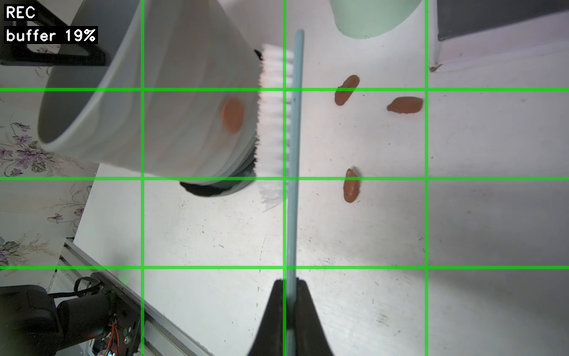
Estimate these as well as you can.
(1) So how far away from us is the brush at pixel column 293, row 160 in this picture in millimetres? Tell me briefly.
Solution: Around 90 millimeters.
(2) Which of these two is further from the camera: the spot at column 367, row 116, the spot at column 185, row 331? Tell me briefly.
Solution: Probably the spot at column 185, row 331.
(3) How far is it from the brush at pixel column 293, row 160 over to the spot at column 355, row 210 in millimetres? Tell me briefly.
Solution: Roughly 141 millimeters.
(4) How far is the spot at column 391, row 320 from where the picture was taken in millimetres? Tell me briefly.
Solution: The spot at column 391, row 320 sits about 174 millimeters away.
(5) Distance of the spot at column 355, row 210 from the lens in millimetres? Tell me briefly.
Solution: It's 206 millimeters away.
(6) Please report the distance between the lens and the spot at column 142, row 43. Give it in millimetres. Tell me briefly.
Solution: Its depth is about 120 millimeters.
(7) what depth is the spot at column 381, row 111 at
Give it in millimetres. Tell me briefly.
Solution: I'd say 216 millimeters.
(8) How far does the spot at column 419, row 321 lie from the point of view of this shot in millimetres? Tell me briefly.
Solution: I'd say 166 millimeters.
